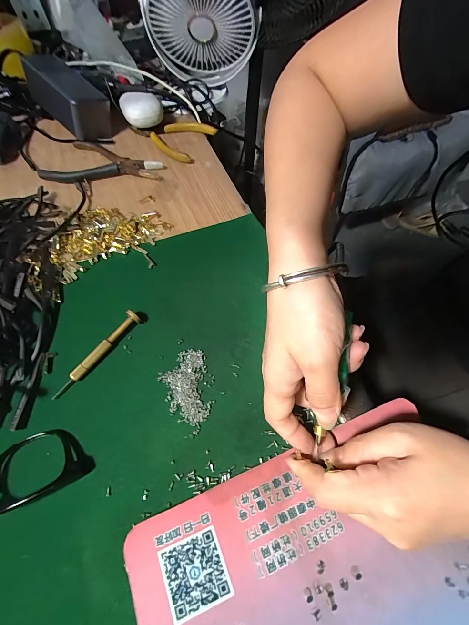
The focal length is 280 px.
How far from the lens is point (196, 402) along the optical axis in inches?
9.20

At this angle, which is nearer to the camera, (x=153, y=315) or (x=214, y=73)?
(x=153, y=315)

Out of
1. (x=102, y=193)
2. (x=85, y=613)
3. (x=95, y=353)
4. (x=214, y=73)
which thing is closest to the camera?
(x=85, y=613)

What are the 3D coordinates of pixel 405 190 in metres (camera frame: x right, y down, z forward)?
(0.686, -0.488, 1.129)

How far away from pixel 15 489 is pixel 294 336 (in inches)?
9.09

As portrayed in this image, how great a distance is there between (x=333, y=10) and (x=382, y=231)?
3.054 ft

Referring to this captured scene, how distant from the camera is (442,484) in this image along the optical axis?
0.495 feet

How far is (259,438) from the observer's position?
0.22 meters

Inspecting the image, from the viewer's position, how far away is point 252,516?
0.20m

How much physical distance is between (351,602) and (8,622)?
0.21 meters

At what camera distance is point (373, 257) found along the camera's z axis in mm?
1409

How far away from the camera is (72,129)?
0.39 metres

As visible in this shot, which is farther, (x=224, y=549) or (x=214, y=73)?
(x=214, y=73)

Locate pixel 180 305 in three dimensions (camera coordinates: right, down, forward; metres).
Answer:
(-0.053, -0.007, 0.279)

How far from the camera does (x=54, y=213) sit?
33.4cm

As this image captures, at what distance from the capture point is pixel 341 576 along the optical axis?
18.1 centimetres

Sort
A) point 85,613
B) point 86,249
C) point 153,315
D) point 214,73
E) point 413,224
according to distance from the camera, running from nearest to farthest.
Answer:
1. point 85,613
2. point 153,315
3. point 86,249
4. point 214,73
5. point 413,224

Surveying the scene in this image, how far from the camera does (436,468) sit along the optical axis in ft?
0.51

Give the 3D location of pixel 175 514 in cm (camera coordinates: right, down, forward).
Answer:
(-4.0, 13.7, 19.2)

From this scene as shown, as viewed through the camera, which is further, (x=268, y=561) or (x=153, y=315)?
(x=153, y=315)

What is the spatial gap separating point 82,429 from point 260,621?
175 millimetres

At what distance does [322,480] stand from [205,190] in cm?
33.7

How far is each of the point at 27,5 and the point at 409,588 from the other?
0.94 meters
